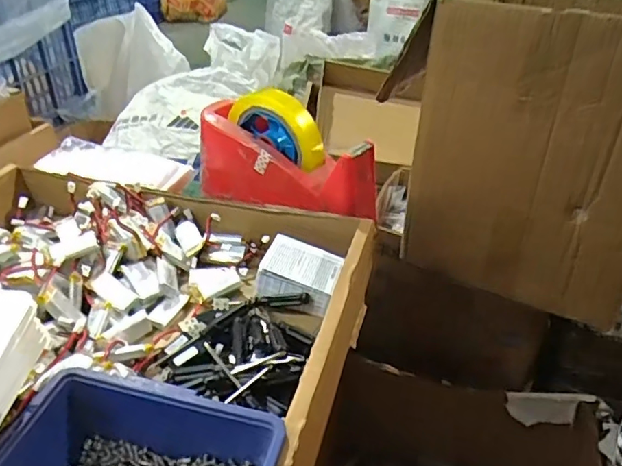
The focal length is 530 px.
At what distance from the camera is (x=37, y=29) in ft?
4.93

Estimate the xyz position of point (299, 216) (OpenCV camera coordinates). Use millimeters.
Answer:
(-10, -15, 489)

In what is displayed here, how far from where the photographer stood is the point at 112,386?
0.31 meters

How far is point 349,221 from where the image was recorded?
0.48 meters

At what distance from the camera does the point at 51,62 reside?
5.219ft

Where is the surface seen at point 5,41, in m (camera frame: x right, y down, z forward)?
(-0.794, -0.498, 1.413)

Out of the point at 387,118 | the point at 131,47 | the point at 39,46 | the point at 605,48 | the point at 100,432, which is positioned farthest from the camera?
the point at 131,47

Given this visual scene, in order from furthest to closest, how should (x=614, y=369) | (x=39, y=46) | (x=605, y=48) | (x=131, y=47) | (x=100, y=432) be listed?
(x=131, y=47) → (x=39, y=46) → (x=614, y=369) → (x=605, y=48) → (x=100, y=432)

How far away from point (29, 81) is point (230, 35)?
0.64 meters

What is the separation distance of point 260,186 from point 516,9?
311mm

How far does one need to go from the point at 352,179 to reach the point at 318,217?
0.151 feet

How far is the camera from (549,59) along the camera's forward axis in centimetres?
52.2

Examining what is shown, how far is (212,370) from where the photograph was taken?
1.203 feet

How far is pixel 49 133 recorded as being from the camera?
0.63m

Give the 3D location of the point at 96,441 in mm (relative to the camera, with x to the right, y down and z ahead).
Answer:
(-128, 125, 323)

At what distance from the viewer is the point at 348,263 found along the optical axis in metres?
0.42

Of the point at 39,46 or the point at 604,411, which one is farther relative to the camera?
the point at 39,46

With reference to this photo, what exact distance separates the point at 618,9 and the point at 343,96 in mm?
657

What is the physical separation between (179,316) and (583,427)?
2.406 ft

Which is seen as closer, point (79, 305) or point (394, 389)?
point (79, 305)

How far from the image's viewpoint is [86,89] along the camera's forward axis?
5.784ft

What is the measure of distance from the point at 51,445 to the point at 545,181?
0.53 meters

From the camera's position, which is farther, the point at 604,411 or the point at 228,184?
the point at 604,411
